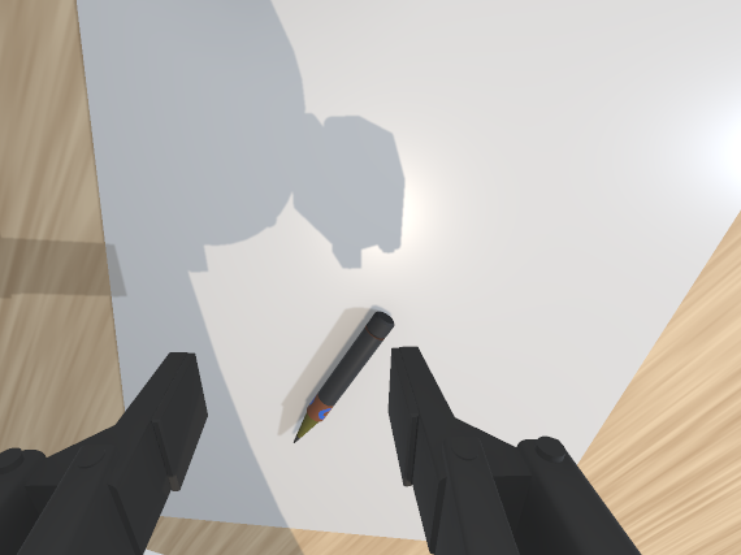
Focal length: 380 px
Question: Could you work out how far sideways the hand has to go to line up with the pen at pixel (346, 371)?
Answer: 0.7 inches to the right

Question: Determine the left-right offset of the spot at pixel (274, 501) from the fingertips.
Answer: 0.9 inches to the left

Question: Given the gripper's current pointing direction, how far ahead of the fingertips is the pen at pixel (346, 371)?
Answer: 2.2 inches

